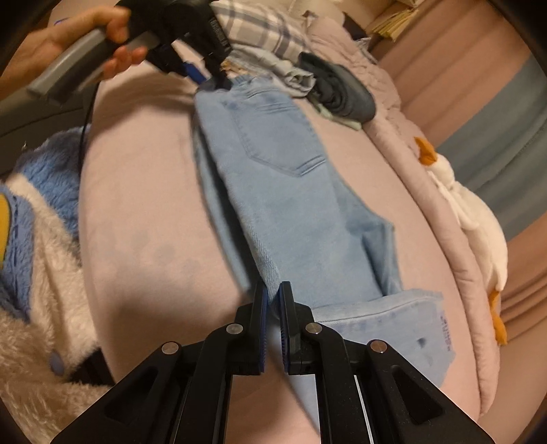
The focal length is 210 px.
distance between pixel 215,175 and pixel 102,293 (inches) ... 5
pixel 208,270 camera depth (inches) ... 5
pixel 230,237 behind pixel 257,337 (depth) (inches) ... 3
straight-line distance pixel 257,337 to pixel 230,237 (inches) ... 3
